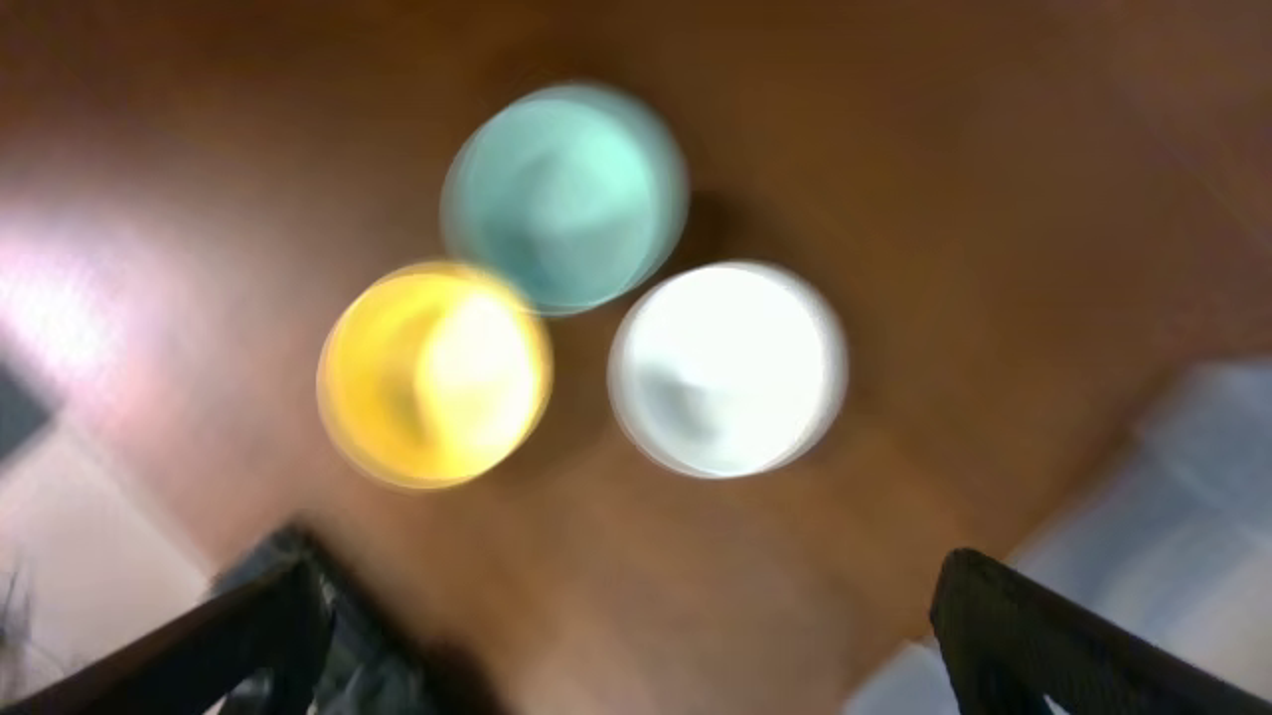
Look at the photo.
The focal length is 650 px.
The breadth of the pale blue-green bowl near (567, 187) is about 14.0 centimeters.
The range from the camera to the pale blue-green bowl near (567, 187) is 41.0 centimeters.
